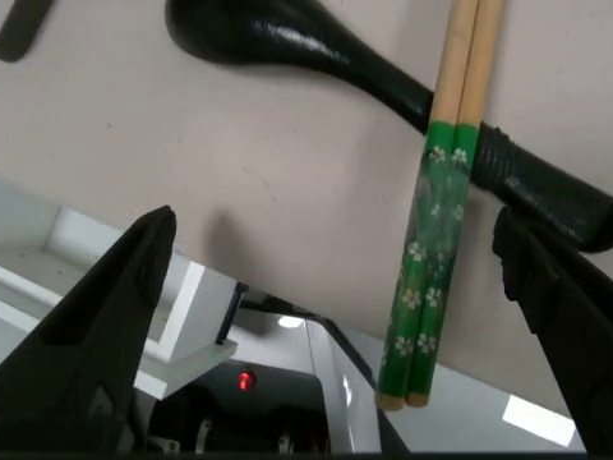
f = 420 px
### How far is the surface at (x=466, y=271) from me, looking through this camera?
about 0.133 meters

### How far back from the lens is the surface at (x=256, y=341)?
about 0.702 meters

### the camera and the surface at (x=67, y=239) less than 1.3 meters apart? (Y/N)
Y

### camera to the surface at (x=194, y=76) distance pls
about 0.155 meters

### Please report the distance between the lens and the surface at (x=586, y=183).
about 0.128 meters

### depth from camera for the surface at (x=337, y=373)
about 0.688 meters

